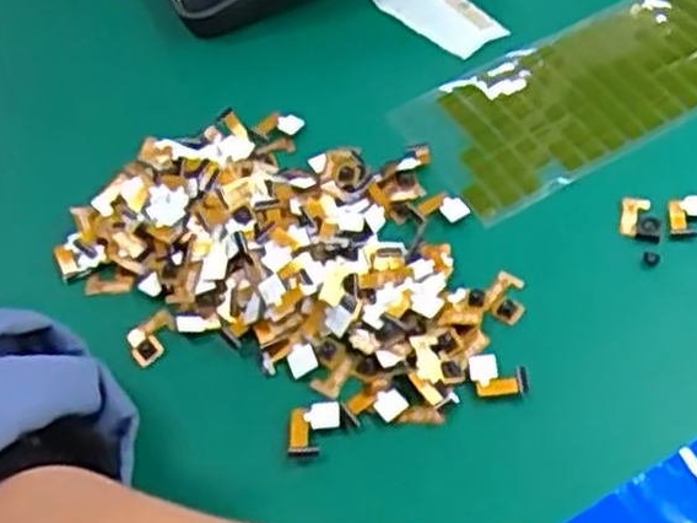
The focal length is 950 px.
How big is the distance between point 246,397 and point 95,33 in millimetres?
255

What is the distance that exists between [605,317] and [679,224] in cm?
4.8

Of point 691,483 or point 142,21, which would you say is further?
point 142,21

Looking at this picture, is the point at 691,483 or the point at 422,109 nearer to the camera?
the point at 691,483

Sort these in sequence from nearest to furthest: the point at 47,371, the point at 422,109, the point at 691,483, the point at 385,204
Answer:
the point at 47,371
the point at 691,483
the point at 385,204
the point at 422,109

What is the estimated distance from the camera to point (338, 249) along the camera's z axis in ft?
1.101

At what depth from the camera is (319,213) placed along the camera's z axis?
1.121 ft

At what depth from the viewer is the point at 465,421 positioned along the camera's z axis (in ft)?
0.965

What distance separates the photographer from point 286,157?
0.374 meters

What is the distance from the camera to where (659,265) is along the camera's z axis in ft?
1.051

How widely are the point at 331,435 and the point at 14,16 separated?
1.046 feet

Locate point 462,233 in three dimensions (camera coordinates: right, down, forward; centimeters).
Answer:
(4.1, -1.0, 33.9)

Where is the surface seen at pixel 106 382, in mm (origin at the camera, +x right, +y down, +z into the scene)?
(-62, 31, 256)

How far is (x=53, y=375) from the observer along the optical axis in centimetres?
24.5

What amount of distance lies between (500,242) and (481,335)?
3.9 centimetres

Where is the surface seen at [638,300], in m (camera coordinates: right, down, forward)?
(0.097, 0.013, 0.313)

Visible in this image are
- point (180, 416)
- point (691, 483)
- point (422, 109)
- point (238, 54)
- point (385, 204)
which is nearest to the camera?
point (691, 483)

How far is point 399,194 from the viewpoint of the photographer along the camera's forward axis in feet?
1.161

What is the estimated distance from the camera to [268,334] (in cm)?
31.8

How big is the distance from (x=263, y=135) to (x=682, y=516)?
0.211 meters

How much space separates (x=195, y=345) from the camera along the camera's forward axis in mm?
324

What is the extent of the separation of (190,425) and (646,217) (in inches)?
6.65
